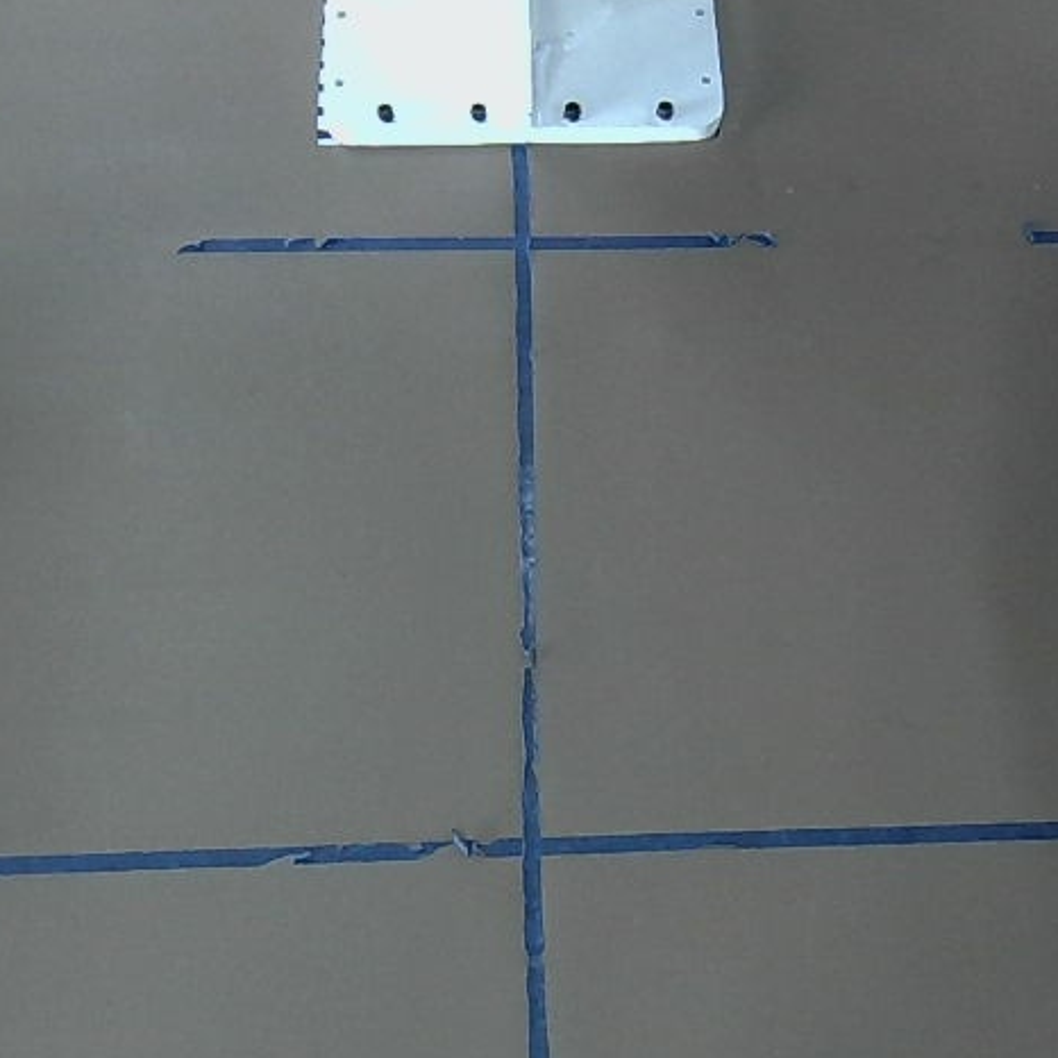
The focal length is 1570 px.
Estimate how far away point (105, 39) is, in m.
1.055
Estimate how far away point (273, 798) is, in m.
0.841
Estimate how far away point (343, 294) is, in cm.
97.4
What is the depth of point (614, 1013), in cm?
80.1
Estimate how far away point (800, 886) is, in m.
0.827
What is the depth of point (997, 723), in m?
0.880
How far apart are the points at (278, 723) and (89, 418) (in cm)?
23.1
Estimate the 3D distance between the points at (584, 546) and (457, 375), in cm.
14.1
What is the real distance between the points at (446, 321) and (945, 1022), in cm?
51.0
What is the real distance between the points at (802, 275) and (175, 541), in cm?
42.2
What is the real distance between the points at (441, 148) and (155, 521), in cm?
31.8
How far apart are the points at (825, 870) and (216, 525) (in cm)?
39.8
